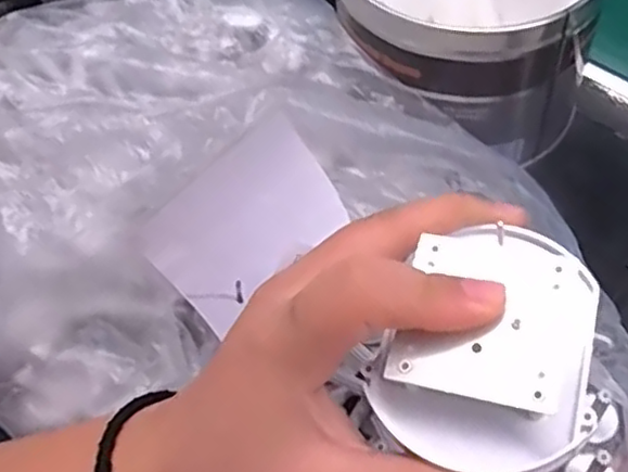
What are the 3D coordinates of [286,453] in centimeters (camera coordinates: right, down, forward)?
(-0.6, 5.7, 19.3)

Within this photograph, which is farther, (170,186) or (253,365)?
(170,186)

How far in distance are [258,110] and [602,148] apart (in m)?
0.20

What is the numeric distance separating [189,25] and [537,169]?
0.19 m

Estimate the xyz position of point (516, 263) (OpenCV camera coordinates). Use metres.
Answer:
(0.056, 0.007, 0.188)

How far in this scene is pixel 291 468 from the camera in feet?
0.64

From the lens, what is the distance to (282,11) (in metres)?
0.34

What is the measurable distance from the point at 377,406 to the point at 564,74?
0.640 feet

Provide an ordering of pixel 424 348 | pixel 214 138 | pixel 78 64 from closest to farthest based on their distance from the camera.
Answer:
pixel 424 348 < pixel 214 138 < pixel 78 64

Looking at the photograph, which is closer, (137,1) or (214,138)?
(214,138)

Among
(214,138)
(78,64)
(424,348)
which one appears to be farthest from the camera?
(78,64)

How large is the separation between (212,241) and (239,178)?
0.03 metres

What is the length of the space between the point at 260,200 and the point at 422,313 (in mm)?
125

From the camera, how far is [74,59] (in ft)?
1.11

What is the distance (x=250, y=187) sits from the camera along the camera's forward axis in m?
0.28

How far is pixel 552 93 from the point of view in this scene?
0.32m

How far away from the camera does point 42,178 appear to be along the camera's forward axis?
0.29 m

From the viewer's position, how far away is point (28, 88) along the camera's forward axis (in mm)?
330

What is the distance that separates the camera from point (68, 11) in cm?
35.9

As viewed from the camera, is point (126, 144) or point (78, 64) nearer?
point (126, 144)

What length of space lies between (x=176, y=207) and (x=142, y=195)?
1.3 cm

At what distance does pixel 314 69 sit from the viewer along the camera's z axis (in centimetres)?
32.8

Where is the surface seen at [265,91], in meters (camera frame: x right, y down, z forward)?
(-0.017, -0.054, 0.266)
